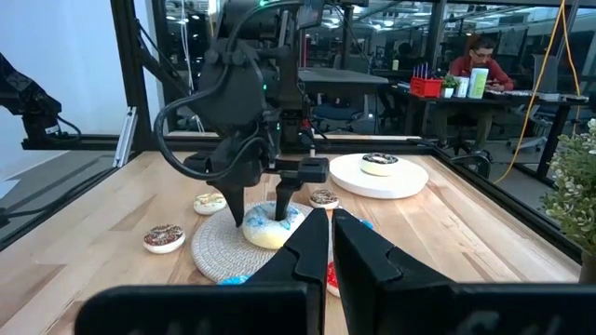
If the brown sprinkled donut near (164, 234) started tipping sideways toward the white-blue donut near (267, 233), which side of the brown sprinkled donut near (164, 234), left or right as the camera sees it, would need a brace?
Right
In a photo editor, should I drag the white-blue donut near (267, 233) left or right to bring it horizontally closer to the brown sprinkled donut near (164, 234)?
Left
